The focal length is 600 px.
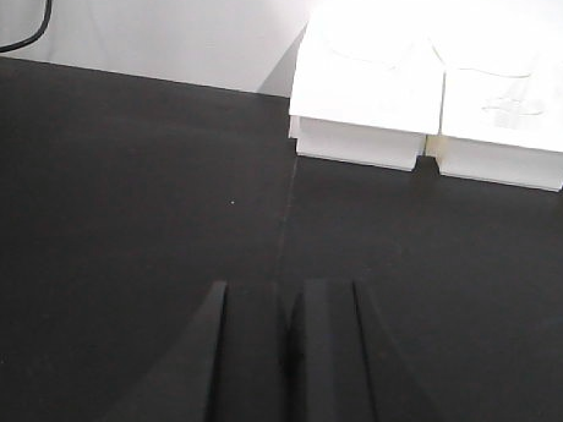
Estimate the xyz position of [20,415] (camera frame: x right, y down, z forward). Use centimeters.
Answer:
(-13.4, 10.4, 32.2)

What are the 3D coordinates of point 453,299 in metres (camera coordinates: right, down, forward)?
(0.128, 0.065, 0.454)

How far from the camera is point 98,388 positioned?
34.3 cm

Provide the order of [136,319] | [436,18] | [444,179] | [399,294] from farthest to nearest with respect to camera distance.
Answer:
[436,18], [444,179], [399,294], [136,319]

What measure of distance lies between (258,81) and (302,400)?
78.9cm

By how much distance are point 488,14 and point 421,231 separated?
0.392 metres

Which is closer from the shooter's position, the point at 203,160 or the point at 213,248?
the point at 213,248

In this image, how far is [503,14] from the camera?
0.775 m

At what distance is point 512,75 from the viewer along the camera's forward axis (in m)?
0.664

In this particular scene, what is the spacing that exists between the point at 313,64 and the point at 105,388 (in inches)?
15.97

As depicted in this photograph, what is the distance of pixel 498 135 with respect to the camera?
614mm

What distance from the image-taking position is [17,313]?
1.280 ft

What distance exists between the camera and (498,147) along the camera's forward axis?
62.8 centimetres

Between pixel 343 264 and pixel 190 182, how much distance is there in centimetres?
18.0

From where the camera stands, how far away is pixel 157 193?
0.548 m

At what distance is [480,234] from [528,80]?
22.3 centimetres

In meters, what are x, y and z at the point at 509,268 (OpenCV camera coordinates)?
(0.188, 0.047, 0.503)

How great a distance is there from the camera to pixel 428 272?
1.588 ft

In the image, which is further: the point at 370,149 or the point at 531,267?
the point at 370,149

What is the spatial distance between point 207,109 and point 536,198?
0.400 meters

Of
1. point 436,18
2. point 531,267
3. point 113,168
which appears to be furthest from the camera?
point 436,18

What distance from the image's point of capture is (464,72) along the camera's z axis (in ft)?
2.117
